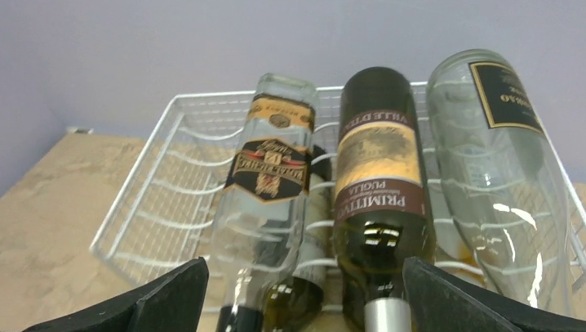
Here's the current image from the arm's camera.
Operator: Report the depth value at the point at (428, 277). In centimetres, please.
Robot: 11.2 cm
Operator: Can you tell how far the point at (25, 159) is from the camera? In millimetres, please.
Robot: 634 mm
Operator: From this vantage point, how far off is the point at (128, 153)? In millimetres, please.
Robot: 602 mm
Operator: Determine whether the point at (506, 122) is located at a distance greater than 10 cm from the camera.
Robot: yes
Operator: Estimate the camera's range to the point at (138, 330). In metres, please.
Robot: 0.086 m
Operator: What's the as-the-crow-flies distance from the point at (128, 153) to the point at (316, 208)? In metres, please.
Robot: 0.414 m
